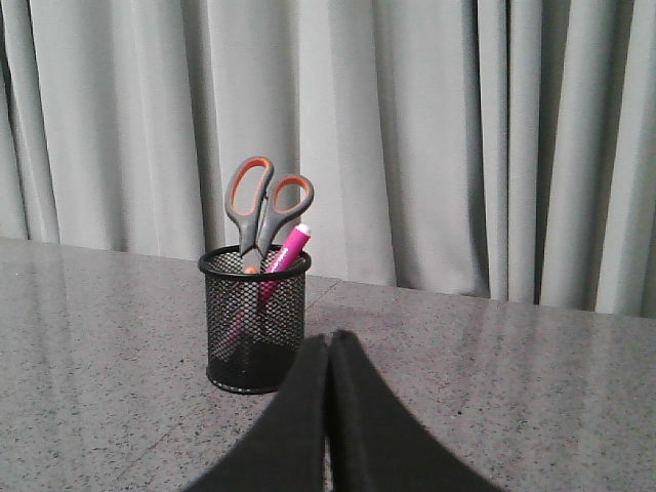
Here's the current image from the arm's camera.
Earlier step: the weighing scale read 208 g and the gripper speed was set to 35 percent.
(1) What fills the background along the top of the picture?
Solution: It is a light grey curtain hanging in folds.
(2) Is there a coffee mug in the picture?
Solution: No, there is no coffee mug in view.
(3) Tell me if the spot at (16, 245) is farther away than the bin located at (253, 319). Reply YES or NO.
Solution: YES
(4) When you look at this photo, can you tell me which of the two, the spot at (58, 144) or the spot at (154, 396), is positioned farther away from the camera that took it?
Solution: the spot at (58, 144)
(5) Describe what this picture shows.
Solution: A black mesh cup holding grey and orange scissors and a bright pink pen or marker stands on a speckled grey surface in front of a pale curtain, with a dark blurry shape at the bottom edge.
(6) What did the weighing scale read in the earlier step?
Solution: 208 g
